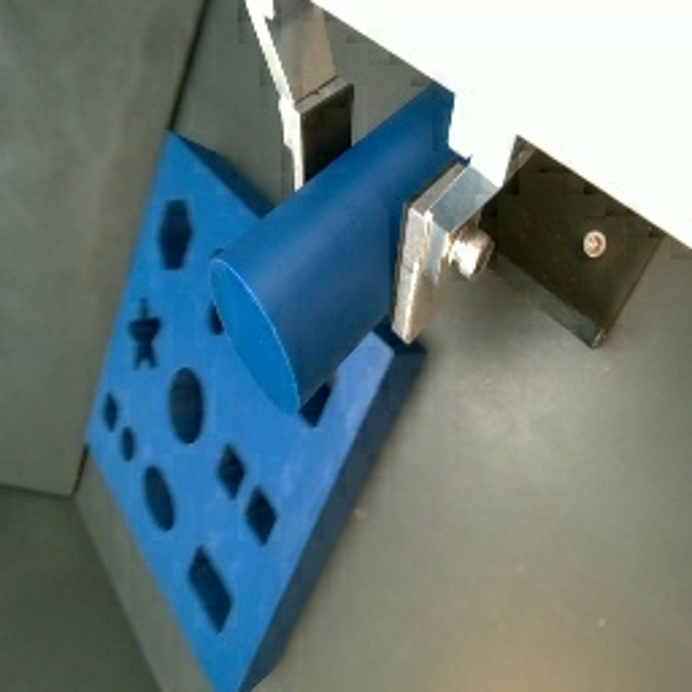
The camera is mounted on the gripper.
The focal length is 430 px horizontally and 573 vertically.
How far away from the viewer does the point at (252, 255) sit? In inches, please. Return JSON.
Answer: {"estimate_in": 4.5}
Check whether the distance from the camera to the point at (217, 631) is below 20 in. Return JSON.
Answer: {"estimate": true}
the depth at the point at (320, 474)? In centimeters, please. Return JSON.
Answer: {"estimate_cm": 24.6}
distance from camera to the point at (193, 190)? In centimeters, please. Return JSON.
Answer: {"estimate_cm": 30.7}
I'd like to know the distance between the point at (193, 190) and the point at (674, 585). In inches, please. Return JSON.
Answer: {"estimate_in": 13.0}
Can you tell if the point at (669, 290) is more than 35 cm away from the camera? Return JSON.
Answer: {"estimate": false}
